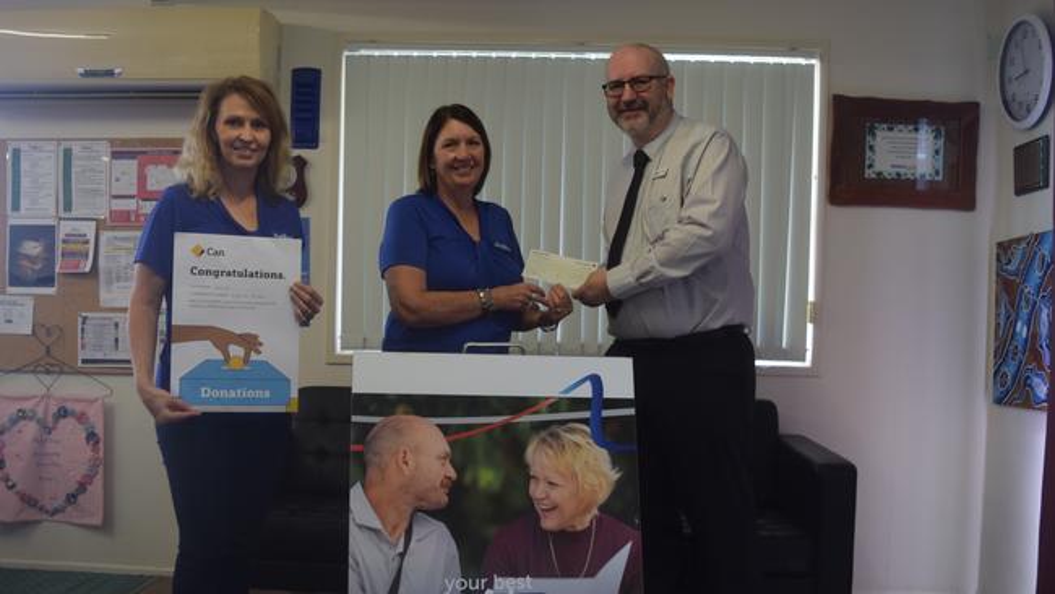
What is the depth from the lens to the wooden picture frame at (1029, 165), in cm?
276.0
